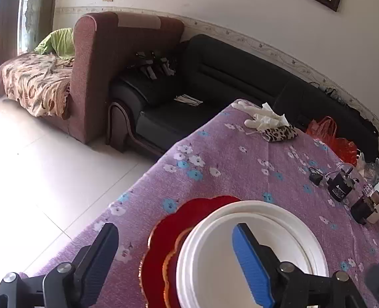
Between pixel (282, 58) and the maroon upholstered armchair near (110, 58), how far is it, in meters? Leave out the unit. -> 1.315
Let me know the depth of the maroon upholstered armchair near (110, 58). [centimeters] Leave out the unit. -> 105.9
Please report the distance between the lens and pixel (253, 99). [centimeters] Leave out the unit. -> 141.5
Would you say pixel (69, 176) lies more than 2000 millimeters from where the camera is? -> no
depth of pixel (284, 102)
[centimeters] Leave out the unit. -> 133.8
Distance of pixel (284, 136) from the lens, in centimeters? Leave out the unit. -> 54.2
